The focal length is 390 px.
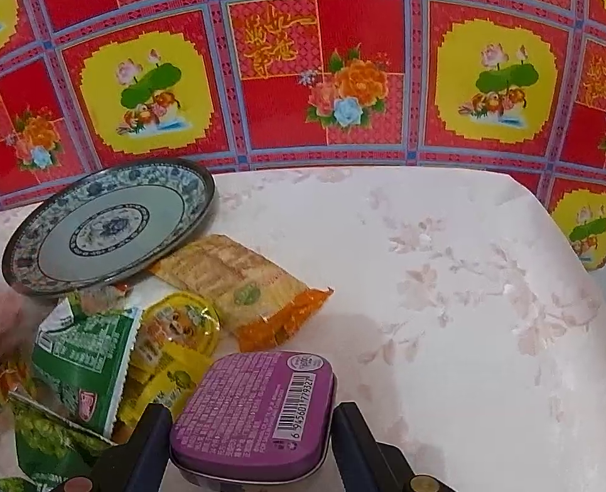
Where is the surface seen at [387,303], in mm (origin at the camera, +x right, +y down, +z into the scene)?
(44, 29, 195)

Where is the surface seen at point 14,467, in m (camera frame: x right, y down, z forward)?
(-0.139, 0.103, 0.124)

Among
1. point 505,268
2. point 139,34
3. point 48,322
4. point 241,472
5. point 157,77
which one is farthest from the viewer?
point 157,77

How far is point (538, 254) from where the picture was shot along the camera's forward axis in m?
0.215

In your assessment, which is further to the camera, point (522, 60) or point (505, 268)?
point (522, 60)

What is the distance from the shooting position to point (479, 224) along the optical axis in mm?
241

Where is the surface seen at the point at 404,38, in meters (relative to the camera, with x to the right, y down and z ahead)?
(0.081, -0.161, 0.259)

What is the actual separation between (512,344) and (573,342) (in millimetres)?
40

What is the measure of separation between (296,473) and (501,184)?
0.280m

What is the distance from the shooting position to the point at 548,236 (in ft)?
0.734

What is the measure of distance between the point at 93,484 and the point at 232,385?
0.191 ft

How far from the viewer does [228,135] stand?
1.034ft

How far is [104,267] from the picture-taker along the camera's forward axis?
231 mm

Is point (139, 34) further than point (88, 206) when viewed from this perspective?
No

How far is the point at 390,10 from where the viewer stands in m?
0.246

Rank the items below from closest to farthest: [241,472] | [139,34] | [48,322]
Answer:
[241,472]
[48,322]
[139,34]

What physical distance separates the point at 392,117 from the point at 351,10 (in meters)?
0.094

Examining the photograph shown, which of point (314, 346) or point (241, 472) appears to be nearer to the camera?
point (241, 472)

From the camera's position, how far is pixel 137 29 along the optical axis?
0.250 meters

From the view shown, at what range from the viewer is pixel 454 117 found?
0.979 ft

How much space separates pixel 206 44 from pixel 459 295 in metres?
0.249

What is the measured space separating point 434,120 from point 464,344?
204mm

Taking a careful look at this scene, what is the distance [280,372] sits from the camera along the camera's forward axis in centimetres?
11.9
